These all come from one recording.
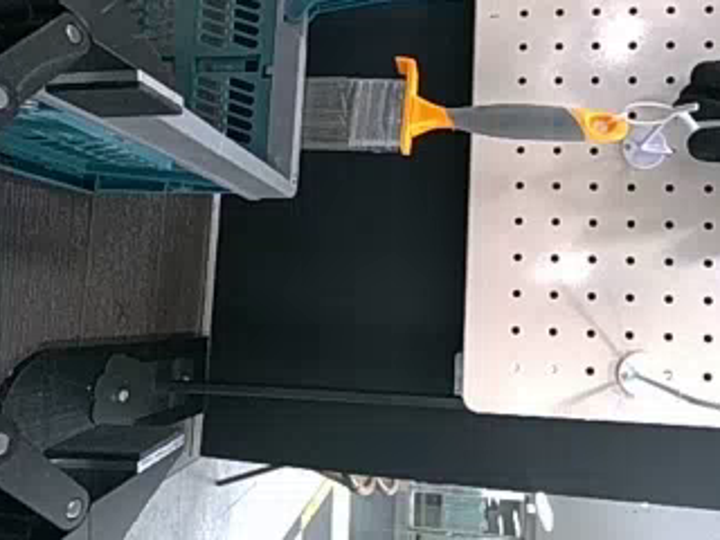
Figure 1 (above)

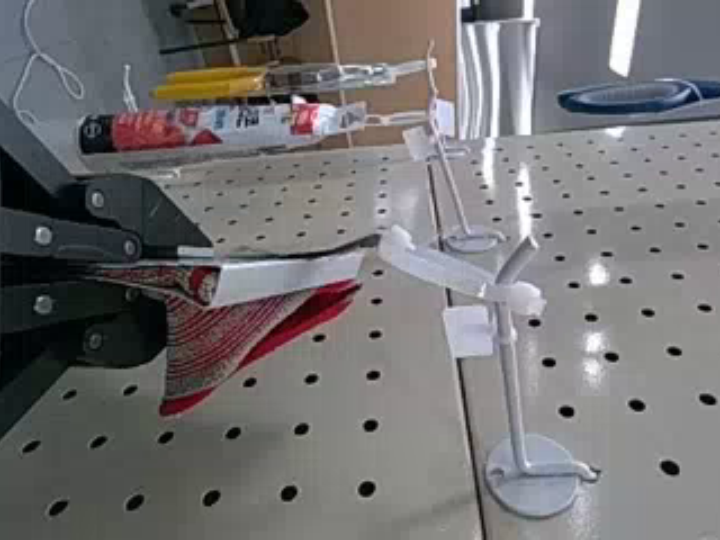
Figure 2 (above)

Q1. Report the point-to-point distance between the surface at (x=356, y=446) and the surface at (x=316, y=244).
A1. 17.7cm

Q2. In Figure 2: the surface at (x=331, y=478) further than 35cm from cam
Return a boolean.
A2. false

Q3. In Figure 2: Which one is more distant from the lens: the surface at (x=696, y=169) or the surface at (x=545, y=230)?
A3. the surface at (x=696, y=169)

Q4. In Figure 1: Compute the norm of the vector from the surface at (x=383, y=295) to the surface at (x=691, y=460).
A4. 28.7cm

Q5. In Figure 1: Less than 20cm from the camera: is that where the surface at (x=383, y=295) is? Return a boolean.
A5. false

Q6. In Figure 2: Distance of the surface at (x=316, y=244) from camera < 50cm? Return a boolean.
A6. true

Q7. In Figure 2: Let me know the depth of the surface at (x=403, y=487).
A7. 17.9cm

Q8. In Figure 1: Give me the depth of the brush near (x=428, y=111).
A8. 32.4cm

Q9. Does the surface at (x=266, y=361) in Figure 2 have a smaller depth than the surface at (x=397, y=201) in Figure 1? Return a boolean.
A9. true

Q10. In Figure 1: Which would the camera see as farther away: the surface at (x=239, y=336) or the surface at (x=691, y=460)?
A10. the surface at (x=239, y=336)

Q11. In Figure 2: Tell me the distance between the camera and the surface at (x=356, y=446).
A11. 19.7cm

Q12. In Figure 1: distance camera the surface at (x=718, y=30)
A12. 34.6cm

